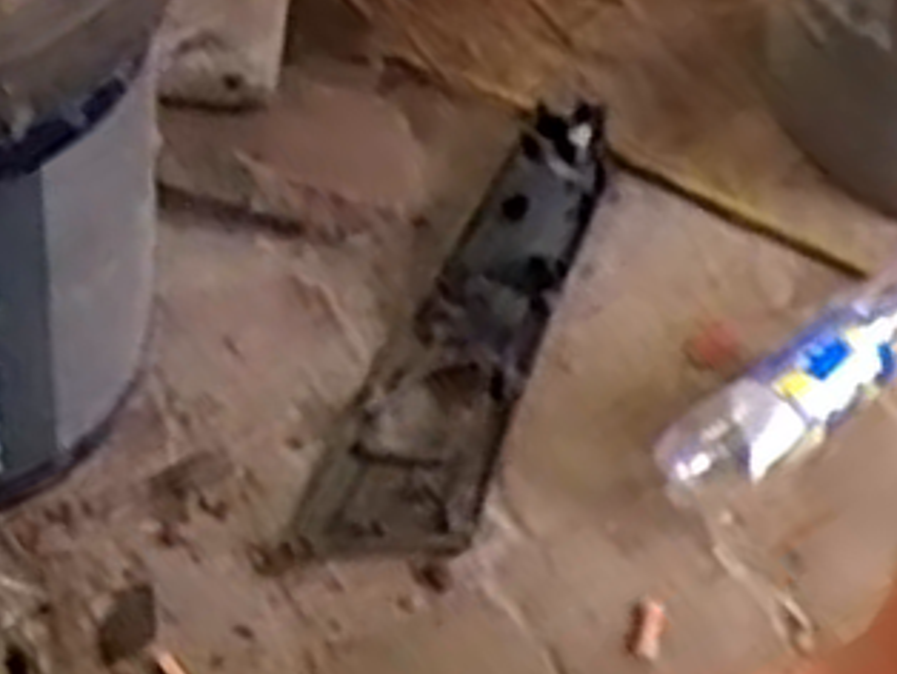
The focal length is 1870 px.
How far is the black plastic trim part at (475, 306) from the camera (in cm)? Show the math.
Endpoints: (591, 102), (361, 558)
Actual size ≈ 29.5 cm
Size in the image = √((591 − 361)² + (558 − 102)²) = 511 px
Depth = focal length × actual size / size in the image = 1870 × 29.5 / 511 = 108.0 cm
